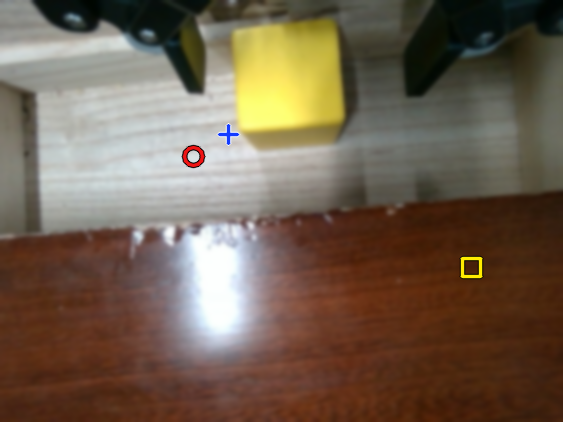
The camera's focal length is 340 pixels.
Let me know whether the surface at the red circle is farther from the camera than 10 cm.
Yes
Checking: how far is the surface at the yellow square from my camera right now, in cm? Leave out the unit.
11.2
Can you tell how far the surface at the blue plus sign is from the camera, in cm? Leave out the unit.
20.8
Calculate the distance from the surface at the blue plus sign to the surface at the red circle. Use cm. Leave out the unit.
2.6
